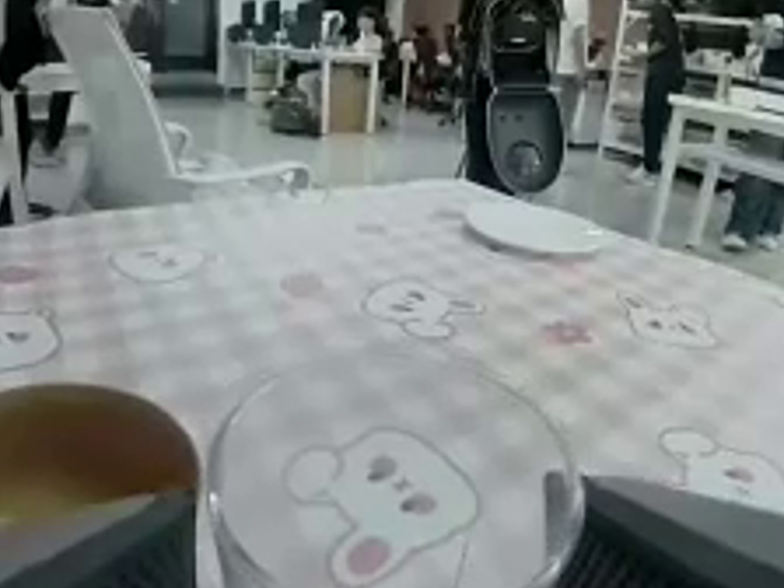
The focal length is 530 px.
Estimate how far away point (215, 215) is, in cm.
54.5
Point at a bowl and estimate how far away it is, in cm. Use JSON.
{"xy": [50, 449], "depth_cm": 18.9}
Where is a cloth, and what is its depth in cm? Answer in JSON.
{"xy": [719, 362], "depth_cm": 34.1}
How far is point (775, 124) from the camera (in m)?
1.740
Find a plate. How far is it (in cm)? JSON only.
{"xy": [509, 225], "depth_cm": 59.1}
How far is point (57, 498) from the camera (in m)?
0.184
